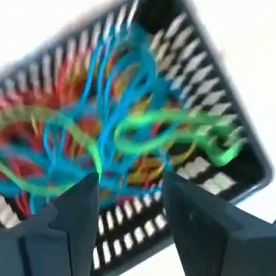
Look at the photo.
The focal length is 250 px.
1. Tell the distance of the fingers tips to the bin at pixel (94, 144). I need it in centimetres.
Around 4.4 cm, I'd say.
